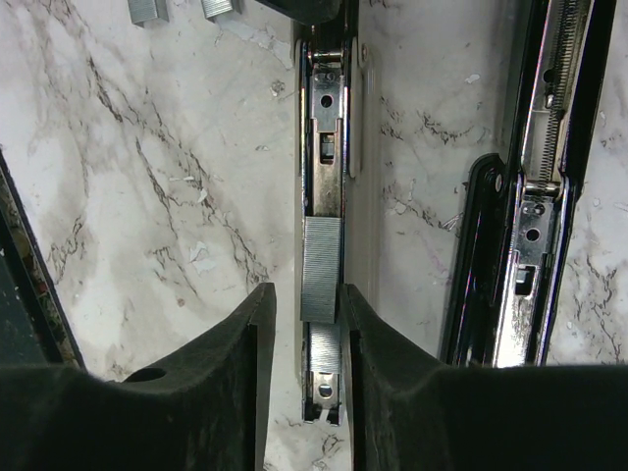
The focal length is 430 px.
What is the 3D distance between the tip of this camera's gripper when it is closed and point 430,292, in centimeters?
5.7

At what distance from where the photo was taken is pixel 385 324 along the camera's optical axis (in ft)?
0.336

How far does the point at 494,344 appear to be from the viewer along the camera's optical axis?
0.145 meters

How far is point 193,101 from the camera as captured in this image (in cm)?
18.3

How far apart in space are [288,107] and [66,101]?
107mm

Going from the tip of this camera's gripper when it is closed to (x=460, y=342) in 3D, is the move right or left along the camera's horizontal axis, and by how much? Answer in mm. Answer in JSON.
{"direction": "right", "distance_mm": 59}

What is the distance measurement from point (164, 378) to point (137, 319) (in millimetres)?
161

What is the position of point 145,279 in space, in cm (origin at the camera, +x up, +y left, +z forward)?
(-2.1, 8.2, 20.9)

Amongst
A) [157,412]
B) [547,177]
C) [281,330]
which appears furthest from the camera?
[281,330]

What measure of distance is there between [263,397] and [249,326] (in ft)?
0.084

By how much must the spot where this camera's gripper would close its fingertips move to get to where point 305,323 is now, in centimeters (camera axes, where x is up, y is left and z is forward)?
(-1.2, 0.2, 0.5)

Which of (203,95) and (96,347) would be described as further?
(96,347)

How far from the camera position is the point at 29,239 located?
0.223 meters

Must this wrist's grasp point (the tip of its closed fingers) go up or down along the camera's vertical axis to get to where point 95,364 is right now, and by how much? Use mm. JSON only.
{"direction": "down", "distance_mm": 49}

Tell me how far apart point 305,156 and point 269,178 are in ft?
0.118

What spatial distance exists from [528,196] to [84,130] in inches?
7.47

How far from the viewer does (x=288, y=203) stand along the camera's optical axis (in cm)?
18.2

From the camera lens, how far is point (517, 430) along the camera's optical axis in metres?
0.031

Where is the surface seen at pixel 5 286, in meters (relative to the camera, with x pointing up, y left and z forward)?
(-0.027, 0.167, 0.233)

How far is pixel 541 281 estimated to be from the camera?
0.139 m

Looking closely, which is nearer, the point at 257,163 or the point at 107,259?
the point at 257,163

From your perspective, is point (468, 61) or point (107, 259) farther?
point (107, 259)

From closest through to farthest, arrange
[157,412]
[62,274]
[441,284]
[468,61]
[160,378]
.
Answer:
[157,412], [160,378], [468,61], [441,284], [62,274]

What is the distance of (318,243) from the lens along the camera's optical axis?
0.148 m

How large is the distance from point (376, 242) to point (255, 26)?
0.100 metres

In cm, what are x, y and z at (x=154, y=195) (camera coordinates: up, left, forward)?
(1.8, 7.3, 19.8)

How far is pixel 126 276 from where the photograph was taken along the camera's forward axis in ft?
0.693
